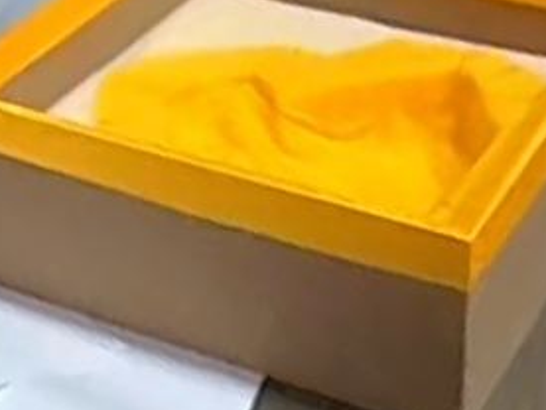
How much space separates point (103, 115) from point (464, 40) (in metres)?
0.189

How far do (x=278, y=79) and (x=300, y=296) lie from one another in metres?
0.145

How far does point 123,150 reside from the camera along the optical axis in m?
0.570

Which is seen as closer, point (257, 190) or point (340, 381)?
point (257, 190)

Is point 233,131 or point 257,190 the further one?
point 233,131

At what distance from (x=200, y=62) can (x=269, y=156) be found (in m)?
0.059

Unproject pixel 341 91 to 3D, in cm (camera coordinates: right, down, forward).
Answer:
(3.4, -5.5, 70.7)

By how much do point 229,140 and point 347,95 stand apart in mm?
66

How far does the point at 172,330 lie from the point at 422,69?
7.31 inches

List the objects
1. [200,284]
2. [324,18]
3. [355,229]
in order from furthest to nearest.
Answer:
[324,18] > [200,284] > [355,229]

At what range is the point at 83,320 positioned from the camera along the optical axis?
636 mm

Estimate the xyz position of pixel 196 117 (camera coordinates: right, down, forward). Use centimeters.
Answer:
(-3.6, -4.1, 68.5)

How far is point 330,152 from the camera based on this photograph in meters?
0.699

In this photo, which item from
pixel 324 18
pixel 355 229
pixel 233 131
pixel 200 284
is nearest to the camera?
pixel 355 229

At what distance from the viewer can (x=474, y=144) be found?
682 mm

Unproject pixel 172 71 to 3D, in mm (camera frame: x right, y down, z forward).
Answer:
(-48, -63, 694)

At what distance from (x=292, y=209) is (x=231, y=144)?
148mm

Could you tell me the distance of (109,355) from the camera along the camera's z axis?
23.69 inches

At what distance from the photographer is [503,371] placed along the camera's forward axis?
1.967ft

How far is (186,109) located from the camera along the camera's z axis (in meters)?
0.686

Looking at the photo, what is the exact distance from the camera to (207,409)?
57.5 cm

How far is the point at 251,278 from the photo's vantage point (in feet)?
1.959

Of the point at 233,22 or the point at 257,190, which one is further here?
the point at 233,22
